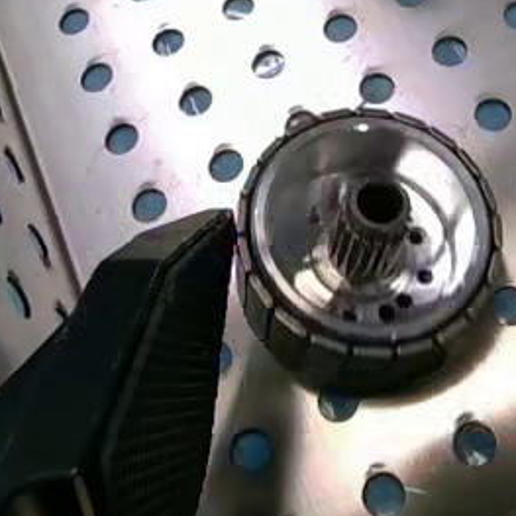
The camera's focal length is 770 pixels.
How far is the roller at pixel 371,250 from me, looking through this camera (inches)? 3.9 inches
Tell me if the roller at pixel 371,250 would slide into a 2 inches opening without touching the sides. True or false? true
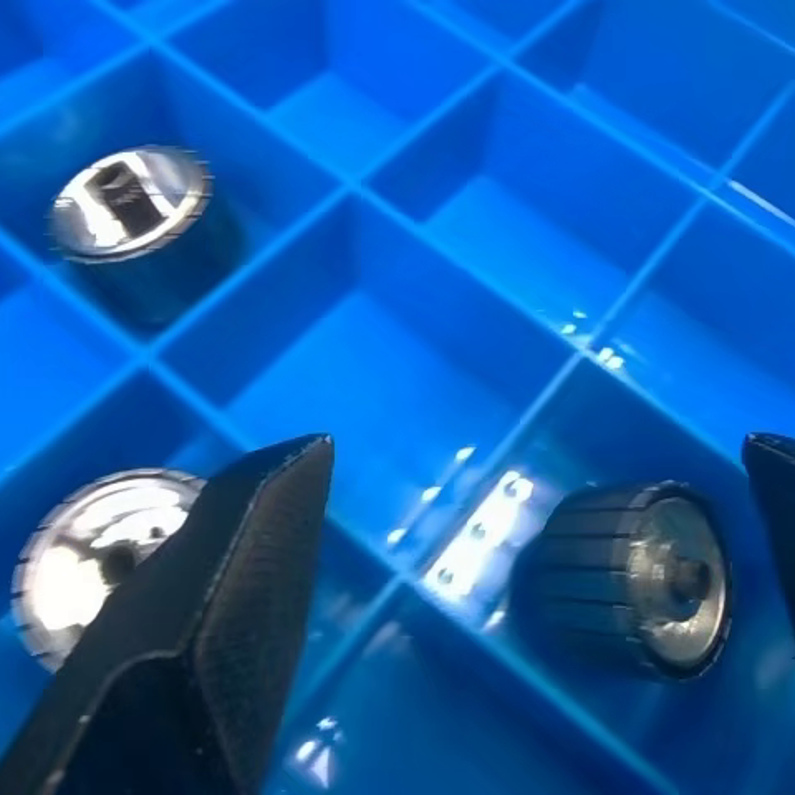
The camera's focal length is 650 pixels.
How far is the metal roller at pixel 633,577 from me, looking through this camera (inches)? 4.1 inches
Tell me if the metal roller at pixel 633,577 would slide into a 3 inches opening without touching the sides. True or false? true
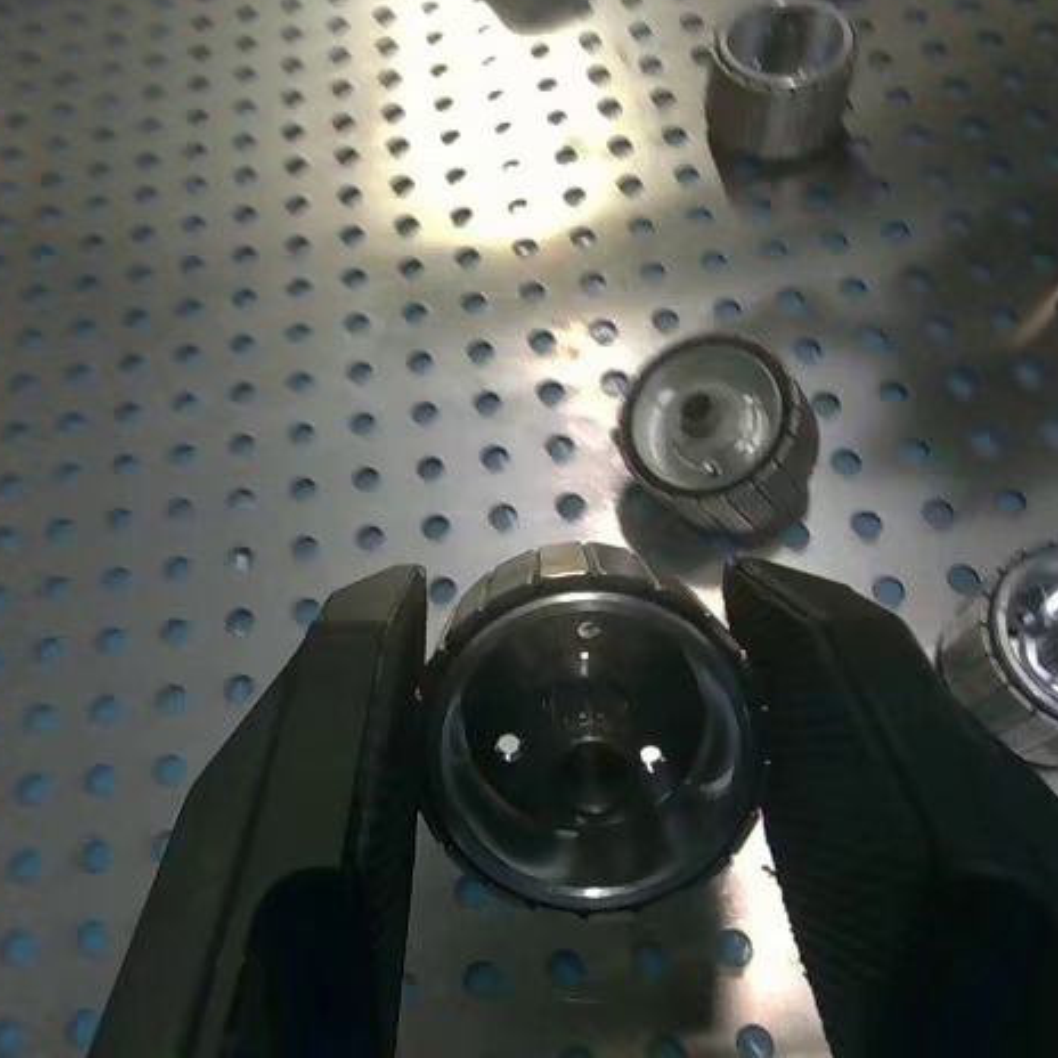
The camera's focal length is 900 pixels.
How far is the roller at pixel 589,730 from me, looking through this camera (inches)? 3.6 inches
